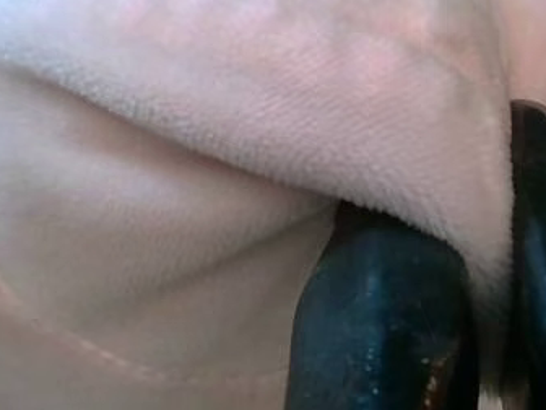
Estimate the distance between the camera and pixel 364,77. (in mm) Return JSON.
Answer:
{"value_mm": 65}
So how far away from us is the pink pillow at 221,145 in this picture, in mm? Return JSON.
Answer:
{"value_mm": 69}
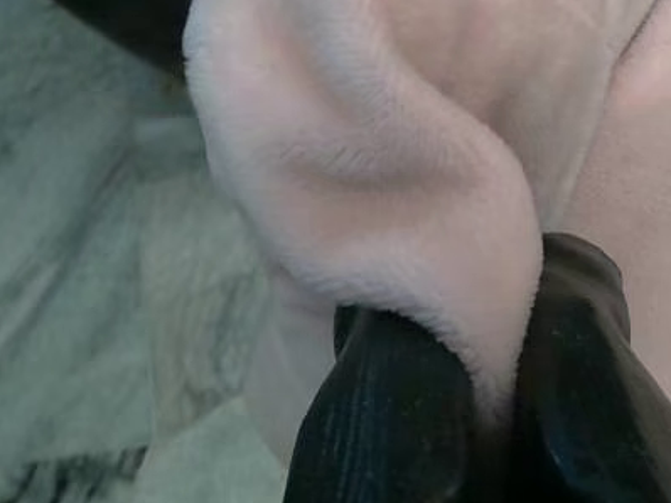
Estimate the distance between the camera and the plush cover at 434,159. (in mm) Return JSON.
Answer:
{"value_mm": 66}
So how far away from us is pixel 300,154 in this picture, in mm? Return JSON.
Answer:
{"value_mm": 71}
